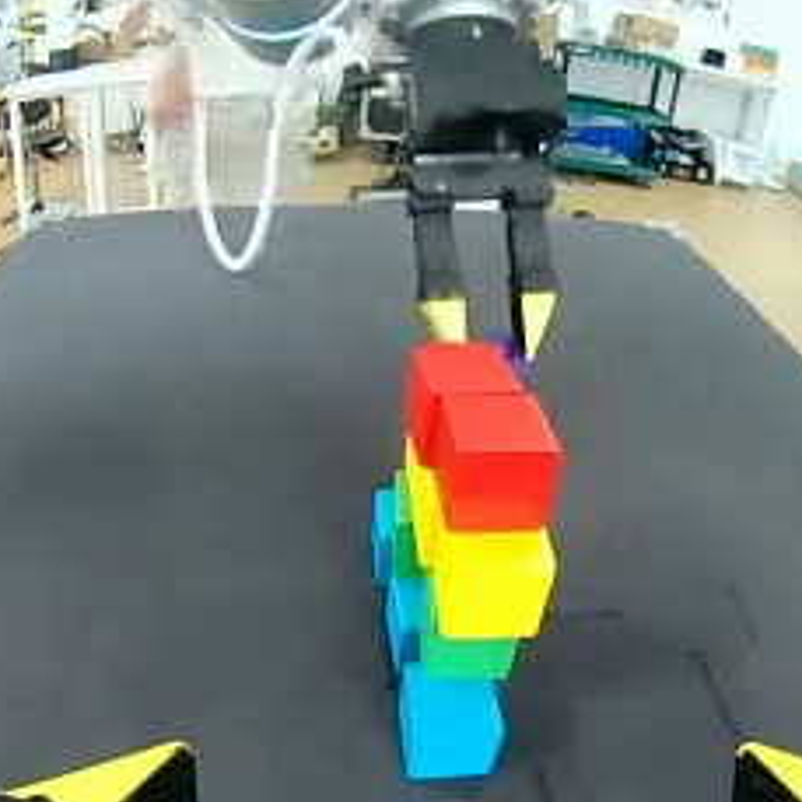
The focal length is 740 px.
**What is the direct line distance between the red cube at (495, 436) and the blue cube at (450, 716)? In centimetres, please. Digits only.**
9.5

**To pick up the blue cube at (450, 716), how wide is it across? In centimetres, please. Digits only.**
3.3

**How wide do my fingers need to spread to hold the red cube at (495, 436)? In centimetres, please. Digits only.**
3.4

